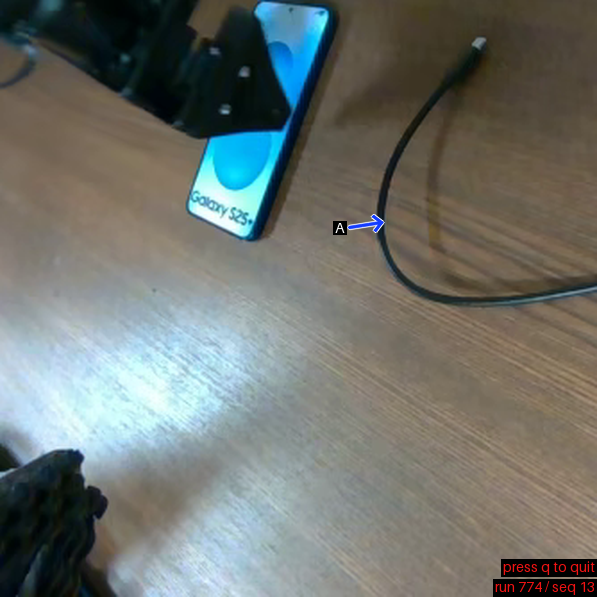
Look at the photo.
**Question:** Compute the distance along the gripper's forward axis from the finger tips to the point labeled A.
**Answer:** About 22.8 centimetres along the axis.

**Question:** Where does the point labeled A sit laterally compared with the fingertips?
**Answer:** Looks like 0.7 centimetres to the right.

